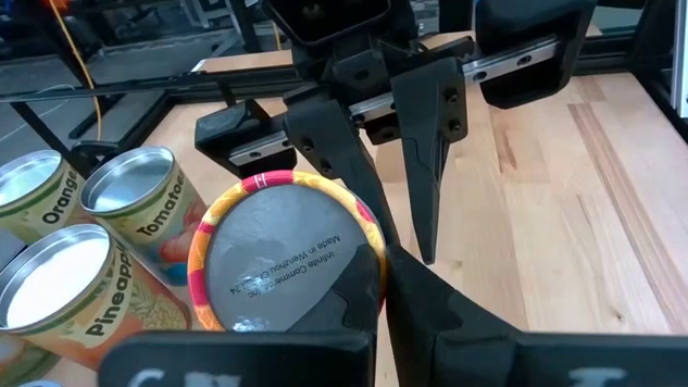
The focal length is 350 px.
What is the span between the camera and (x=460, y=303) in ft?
0.22

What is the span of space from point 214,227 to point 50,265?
161 mm

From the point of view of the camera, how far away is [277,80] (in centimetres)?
59.3

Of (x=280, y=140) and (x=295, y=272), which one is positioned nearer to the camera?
(x=295, y=272)

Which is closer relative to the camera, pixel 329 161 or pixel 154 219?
pixel 329 161

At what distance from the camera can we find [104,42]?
11.188ft

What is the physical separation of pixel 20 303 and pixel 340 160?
0.628 feet

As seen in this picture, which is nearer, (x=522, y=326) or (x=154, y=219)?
(x=154, y=219)

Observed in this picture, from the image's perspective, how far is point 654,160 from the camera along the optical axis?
1.178 feet

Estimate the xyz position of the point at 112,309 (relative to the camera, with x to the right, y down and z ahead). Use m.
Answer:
(-0.133, 0.066, 0.200)

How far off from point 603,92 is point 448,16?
411 mm

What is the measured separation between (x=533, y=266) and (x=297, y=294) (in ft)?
0.87

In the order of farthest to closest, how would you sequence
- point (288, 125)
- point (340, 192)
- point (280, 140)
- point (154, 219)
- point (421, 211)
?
point (154, 219), point (280, 140), point (288, 125), point (421, 211), point (340, 192)

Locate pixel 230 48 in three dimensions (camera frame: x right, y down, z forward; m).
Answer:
(-0.864, -1.109, 2.694)

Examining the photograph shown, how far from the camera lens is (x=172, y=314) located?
0.25 meters

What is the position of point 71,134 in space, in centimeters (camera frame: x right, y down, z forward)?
(-186.7, -40.5, 239.8)

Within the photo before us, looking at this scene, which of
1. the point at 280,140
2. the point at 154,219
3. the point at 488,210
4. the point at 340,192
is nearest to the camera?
the point at 340,192

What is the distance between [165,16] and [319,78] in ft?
12.22

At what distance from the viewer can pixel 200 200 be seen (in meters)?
0.28

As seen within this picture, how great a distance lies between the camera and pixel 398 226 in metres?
0.36

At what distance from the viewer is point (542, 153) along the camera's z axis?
39.3 cm

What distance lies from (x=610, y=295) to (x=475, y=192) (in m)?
0.15

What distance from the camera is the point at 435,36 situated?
0.64 metres
